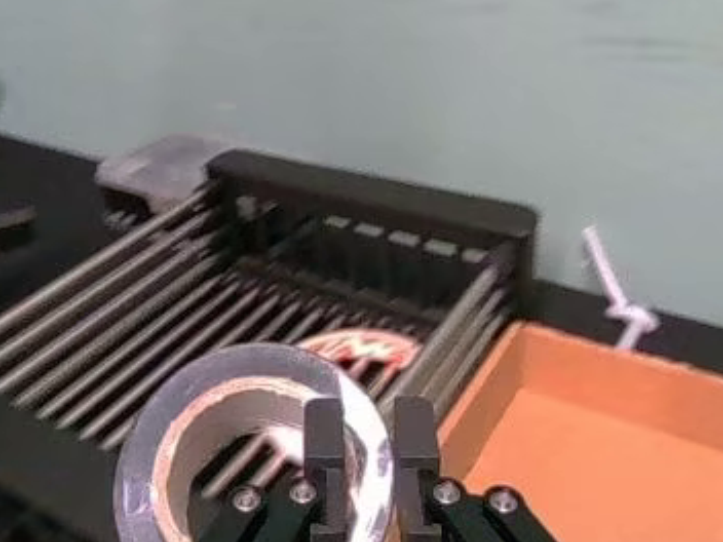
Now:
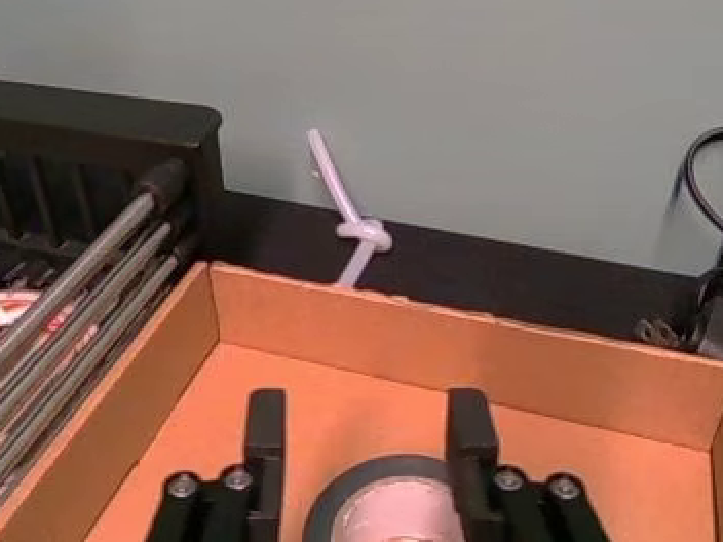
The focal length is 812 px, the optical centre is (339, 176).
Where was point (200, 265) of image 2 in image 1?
[517, 325]
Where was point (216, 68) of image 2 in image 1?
[511, 172]
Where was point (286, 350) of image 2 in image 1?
[577, 400]
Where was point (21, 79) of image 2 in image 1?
[341, 166]
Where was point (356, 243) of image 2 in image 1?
[624, 323]
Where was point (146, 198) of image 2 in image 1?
[490, 271]
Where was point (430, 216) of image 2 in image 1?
[686, 307]
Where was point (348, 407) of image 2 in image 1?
[632, 450]
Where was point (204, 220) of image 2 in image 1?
[521, 291]
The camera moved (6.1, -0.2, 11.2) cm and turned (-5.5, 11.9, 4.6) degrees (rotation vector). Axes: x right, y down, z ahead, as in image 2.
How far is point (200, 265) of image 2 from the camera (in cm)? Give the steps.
In image 1: (517, 325)
Lens distortion: small
Corrected for the turn = (517, 325) rotated by (5.5, -11.9, -4.6) degrees = (352, 235)
Shift in x = 352 - 200 = 152 px
Pixels from centre = 352 - 339 = 13 px
Depth = (focal length × move right - pixels from centre × move ahead) / shift = (812 × 6.1 - 13 × 11.2) / 152 = (4953.2 - 145.6) / 152 = 4807.6 / 152 = 31.6 cm
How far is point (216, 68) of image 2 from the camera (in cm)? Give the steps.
In image 1: (511, 172)
Lens distortion: small
Corrected for the turn = (511, 172) rotated by (5.5, -11.9, -4.6) degrees = (336, 88)
Shift in x = 336 - 216 = 120 px
Pixels from centre = 336 - 339 = -3 px
Depth = (focal length × move right - pixels from centre × move ahead) / shift = (812 × 6.1 - (-3) × 11.2) / 120 = (4953.2 - (-33.6)) / 120 = 4986.8 / 120 = 41.6 cm
